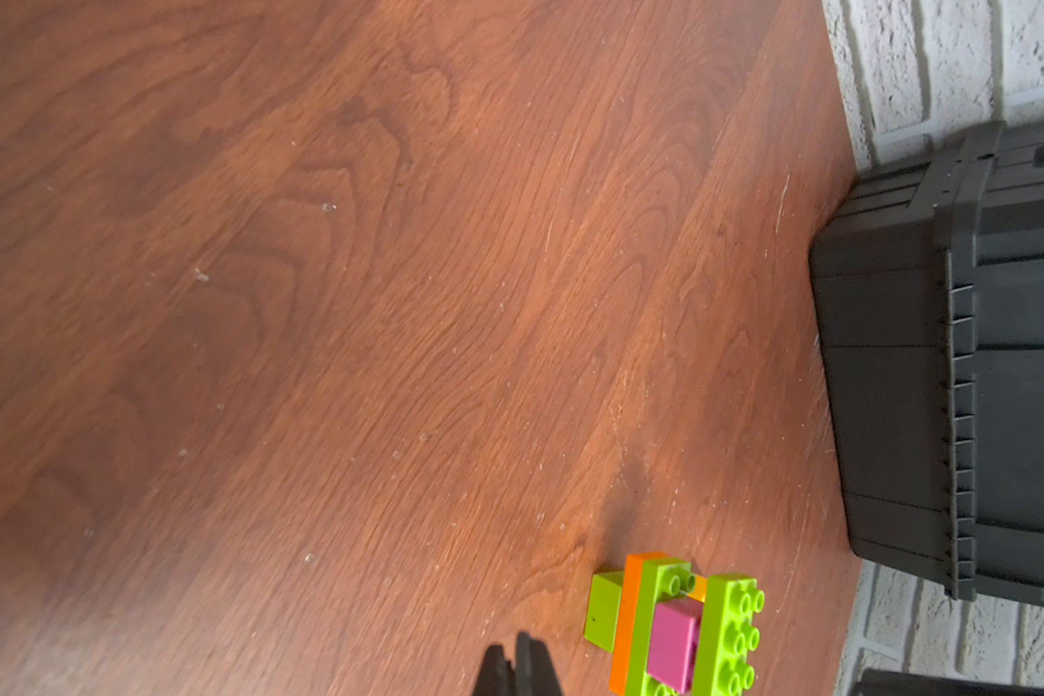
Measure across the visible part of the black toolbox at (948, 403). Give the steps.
Actual size ≈ 43.0 cm
Edge pixels: (928, 578), (982, 125)
Apparent size = √((982 - 928)² + (578 - 125)²) = 456 px
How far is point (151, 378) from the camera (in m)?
0.129
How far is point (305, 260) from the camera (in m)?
0.152
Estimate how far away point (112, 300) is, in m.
0.123
